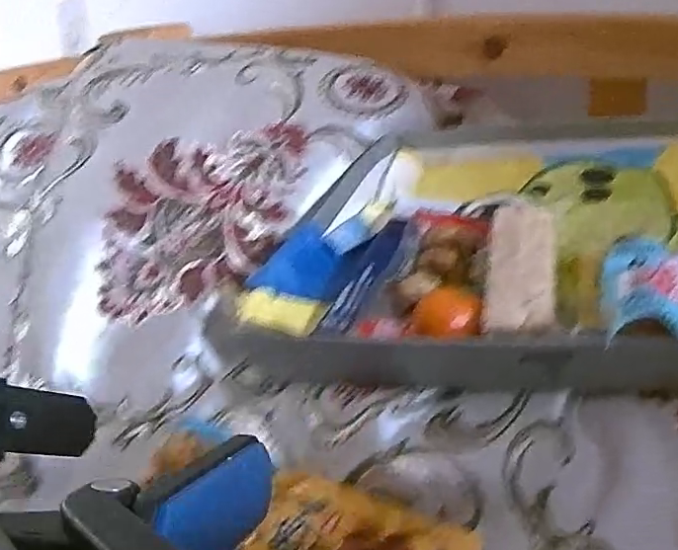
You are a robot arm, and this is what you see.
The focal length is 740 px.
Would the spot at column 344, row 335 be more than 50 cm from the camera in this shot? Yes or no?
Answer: No
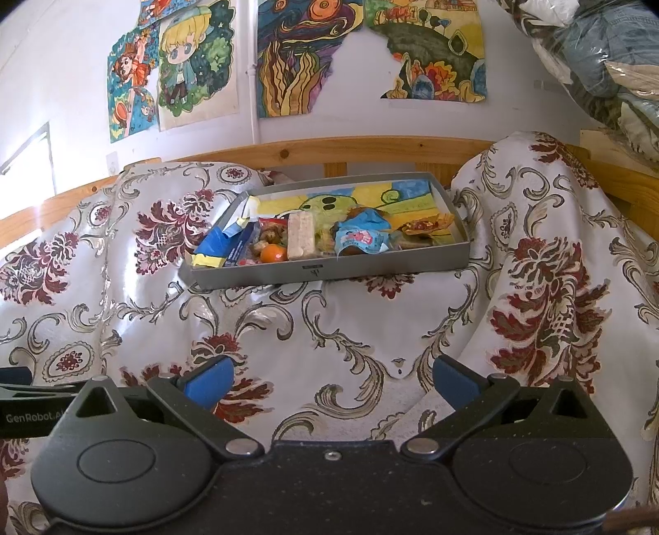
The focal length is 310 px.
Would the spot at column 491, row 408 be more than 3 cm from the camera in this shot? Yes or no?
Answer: Yes
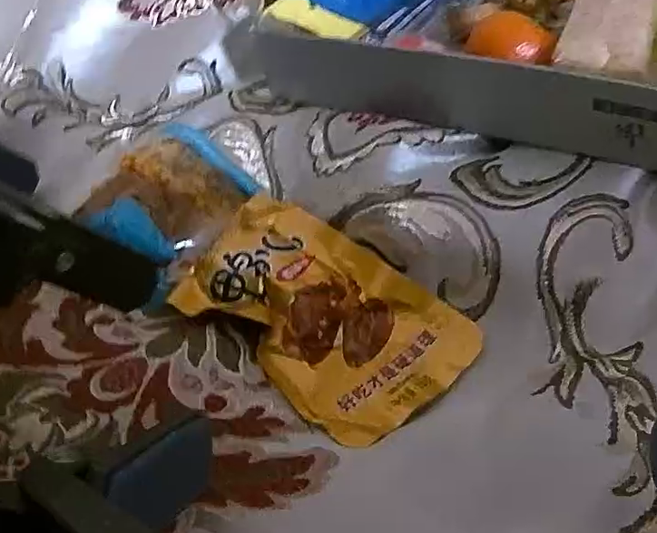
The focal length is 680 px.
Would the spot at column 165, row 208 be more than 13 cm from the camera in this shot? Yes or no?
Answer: Yes
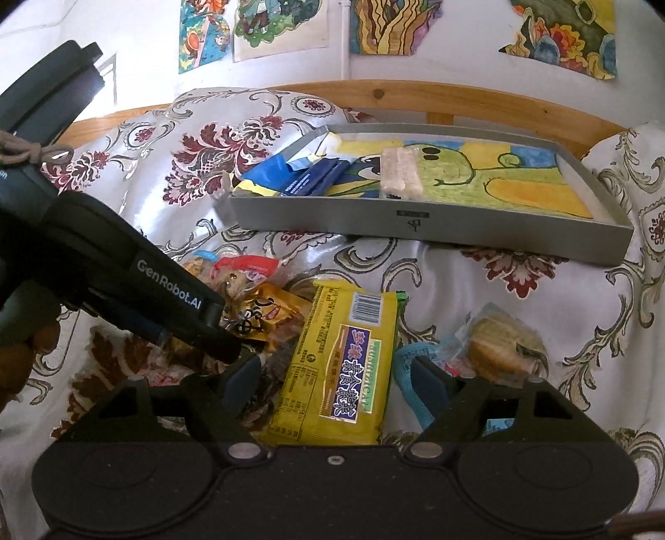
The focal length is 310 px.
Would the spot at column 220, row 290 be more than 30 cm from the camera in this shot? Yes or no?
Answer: No
